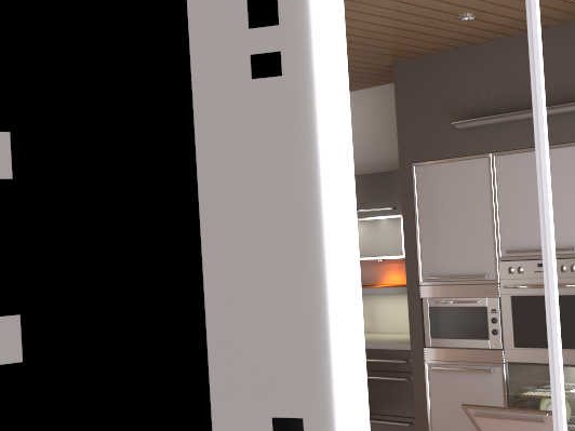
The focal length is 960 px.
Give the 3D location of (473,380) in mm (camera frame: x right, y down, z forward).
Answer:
(1113, 989, 5647)

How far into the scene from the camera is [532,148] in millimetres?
5319

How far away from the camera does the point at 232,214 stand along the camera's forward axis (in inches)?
91.2

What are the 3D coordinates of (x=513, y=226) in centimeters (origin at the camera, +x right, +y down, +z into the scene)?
(130, 6, 542)

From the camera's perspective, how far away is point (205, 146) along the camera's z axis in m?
2.28

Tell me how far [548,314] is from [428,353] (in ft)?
8.35

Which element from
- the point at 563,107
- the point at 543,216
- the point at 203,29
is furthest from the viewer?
the point at 563,107

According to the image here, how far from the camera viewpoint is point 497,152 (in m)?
5.49

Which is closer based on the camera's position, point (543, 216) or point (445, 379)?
point (543, 216)

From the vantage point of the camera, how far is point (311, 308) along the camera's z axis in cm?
248

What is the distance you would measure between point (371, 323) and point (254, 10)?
4848 mm

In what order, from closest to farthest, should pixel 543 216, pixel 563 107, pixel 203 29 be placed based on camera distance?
pixel 203 29
pixel 543 216
pixel 563 107

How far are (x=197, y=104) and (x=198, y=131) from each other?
0.21ft

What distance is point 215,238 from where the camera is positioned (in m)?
2.28

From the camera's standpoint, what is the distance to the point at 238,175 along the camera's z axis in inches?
92.0

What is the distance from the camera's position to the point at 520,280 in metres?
5.38

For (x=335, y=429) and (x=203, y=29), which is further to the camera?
(x=335, y=429)

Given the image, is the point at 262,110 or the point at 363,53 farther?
the point at 363,53

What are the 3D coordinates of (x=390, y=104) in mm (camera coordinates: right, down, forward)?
(741, -799, 6852)

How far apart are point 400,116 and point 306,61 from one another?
356 centimetres

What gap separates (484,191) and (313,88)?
3225 mm

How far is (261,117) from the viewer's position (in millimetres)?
2401

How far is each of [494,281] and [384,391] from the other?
1.18 meters
